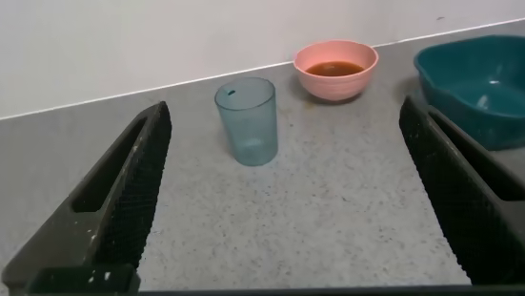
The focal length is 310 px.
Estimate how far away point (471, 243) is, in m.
0.081
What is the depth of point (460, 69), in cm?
52.5
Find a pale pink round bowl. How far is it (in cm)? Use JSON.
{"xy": [333, 89], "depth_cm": 50.7}
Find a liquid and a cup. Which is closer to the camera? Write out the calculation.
Liquid: at (331, 68), depth: about 60.7 cm
Cup: at (244, 98), depth: about 47.0 cm
Compare the depths: 47.0 < 60.7
Closer to the camera: cup
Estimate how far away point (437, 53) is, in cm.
51.0
